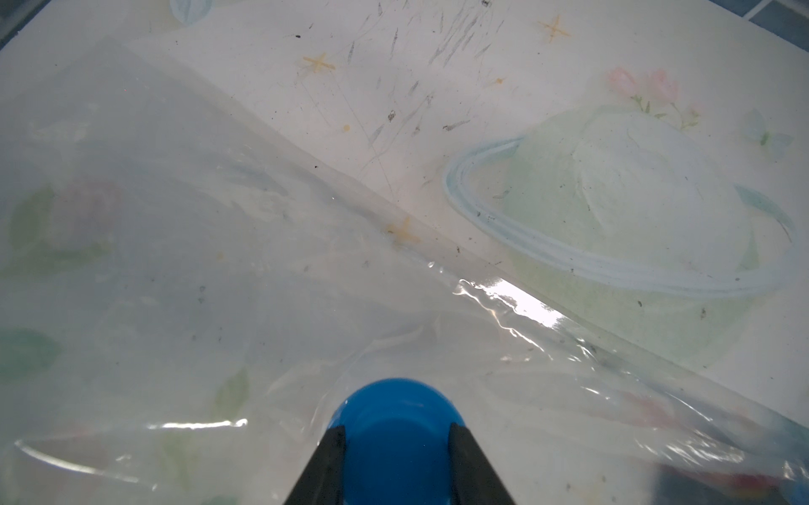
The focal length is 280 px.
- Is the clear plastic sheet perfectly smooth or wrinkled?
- The clear plastic sheet is wrinkled in places.
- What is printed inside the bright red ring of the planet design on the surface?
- The ring is pale blue, not bright red; it encircles a pale green planet.
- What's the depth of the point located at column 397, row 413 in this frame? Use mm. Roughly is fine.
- About 83 millimetres
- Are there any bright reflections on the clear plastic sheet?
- Yes, several bright glare spots.
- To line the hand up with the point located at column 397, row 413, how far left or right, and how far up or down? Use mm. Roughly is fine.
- 0 millimetres to the right and 15 millimetres up
